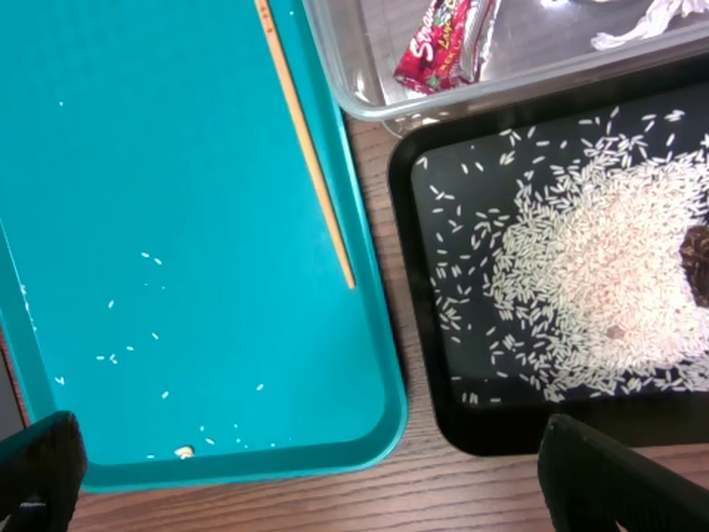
From the viewpoint of this photo, point (303, 49) is 293 mm away.
The Euclidean distance from point (133, 309) to point (262, 50) measures 205 mm.
From the viewpoint, point (55, 246) is farther than point (492, 200) by approximately 60 mm.
For point (133, 309) versus point (262, 50), closer to the camera is point (262, 50).
The depth at point (3, 312) is 351 mm.
From the lens, point (204, 479) is about 346 mm away.
